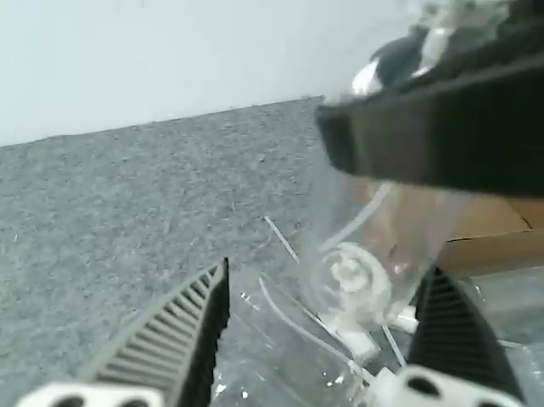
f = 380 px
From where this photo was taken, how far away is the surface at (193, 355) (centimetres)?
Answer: 8.6 centimetres
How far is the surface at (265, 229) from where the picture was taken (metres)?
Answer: 0.351 metres
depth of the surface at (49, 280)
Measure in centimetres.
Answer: 31.1 centimetres
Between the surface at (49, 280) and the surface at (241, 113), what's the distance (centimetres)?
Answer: 28.3 centimetres
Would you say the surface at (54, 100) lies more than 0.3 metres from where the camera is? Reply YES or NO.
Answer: YES
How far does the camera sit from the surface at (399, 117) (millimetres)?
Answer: 61 millimetres
